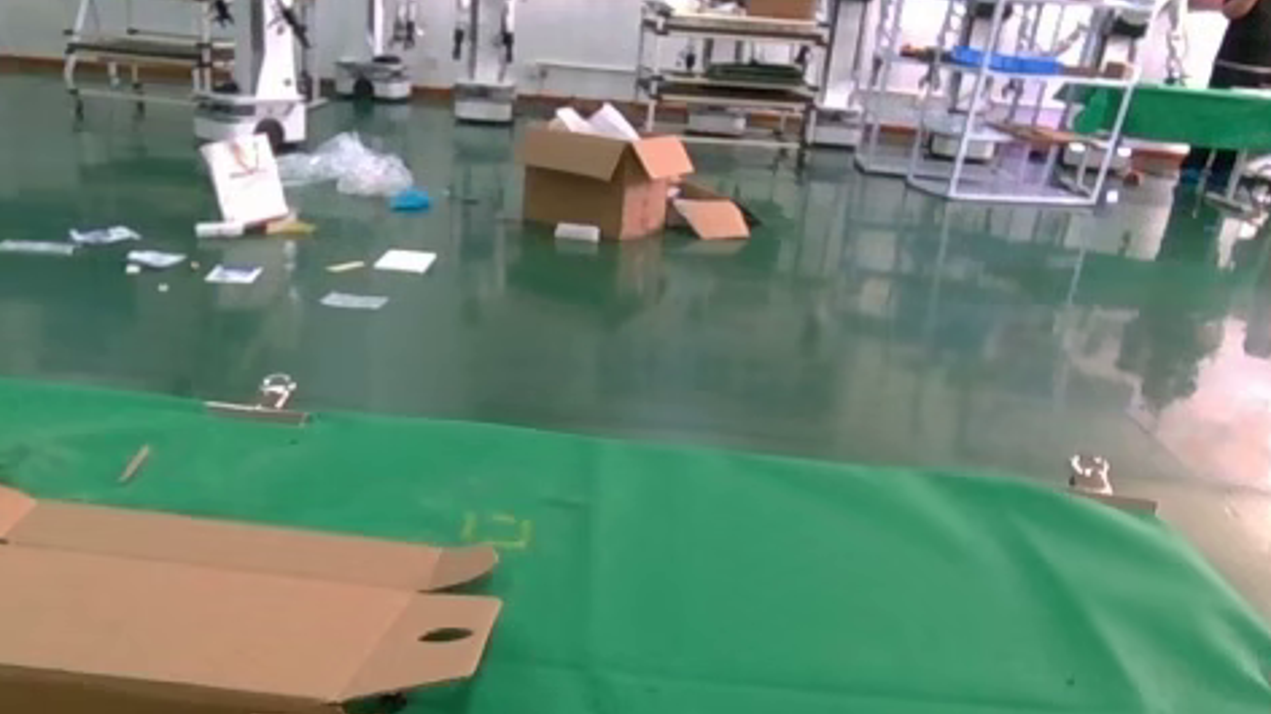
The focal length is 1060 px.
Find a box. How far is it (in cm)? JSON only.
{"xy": [585, 179], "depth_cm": 414.6}
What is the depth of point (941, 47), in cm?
531.2
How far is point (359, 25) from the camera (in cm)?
615.3
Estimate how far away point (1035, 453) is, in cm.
276.8
